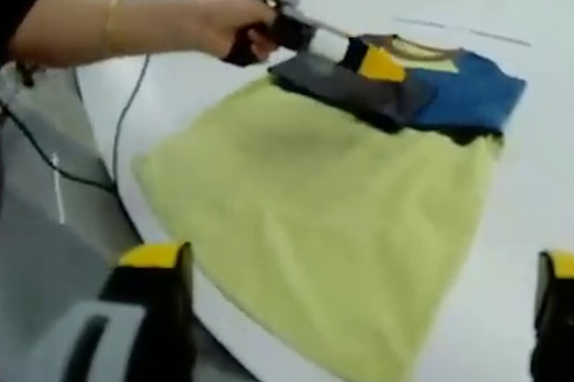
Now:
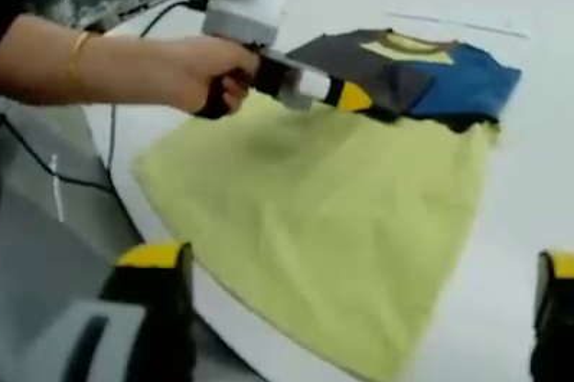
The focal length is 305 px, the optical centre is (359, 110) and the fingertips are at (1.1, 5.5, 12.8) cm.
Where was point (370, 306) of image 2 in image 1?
[370, 316]
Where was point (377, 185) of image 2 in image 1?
[379, 196]
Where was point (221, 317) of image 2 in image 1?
[221, 323]
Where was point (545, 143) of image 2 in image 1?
[548, 156]
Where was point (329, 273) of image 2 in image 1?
[331, 283]
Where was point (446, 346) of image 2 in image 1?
[446, 356]
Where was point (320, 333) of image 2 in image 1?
[321, 343]
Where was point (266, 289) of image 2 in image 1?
[267, 296]
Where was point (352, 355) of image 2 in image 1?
[353, 365]
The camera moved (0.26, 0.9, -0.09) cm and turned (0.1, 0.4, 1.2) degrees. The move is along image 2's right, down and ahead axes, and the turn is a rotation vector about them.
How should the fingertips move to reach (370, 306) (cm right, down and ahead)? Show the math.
Same point in image 1: (370, 316)
Lens distortion: too large to triangulate
Estimated depth ≈ 16.9 cm
Right of the camera ≈ 0.7 cm
Down from the camera ≈ 12.8 cm
From the fingertips = (right, down, depth) − fingertips = (0.7, 12.8, 16.9) − (1.1, 5.5, 12.8) = (-0.4, 7.3, 4.1) cm
Between the fingers? no
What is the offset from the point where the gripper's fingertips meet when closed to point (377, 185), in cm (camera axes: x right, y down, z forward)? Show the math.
Same point in image 1: (379, 196)
Lens distortion: too large to triangulate
Estimated depth ≈ 25.1 cm
Right of the camera = (x − centre x) × depth / focal length = (377 − 359) × 25.1 / 305 = 1.5 cm
Down from the camera = (y − centre y) × depth / focal length = (185 − 110) × 25.1 / 305 = 6.2 cm
From the fingertips = (right, down, depth) − fingertips = (1.5, 6.2, 25.1) − (1.1, 5.5, 12.8) = (0.4, 0.7, 12.3) cm
Between the fingers? no
